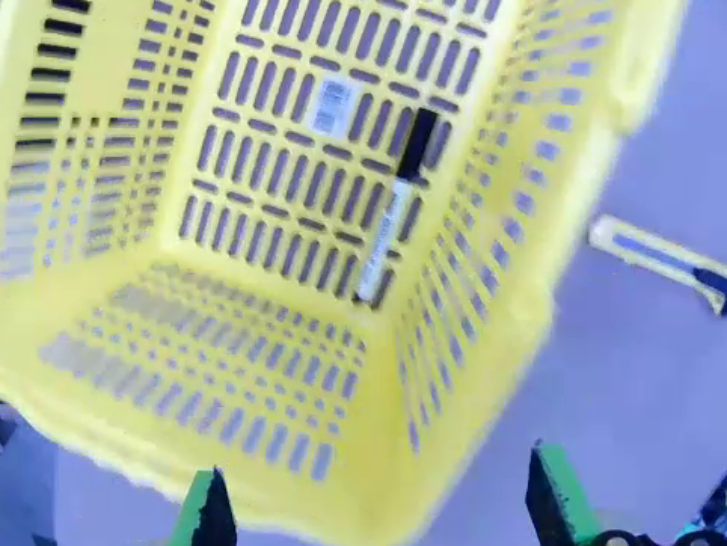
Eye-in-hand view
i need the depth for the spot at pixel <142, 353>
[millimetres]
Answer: Around 283 mm.
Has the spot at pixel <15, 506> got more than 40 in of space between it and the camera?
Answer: Yes.
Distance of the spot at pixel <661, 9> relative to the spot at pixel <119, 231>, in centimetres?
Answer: The distance is about 32.6 cm.
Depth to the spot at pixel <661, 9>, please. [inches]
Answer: It's 5.8 in away.
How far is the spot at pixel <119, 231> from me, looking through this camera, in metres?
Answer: 0.335 m, roughly.
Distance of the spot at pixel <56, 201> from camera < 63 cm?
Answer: Yes.
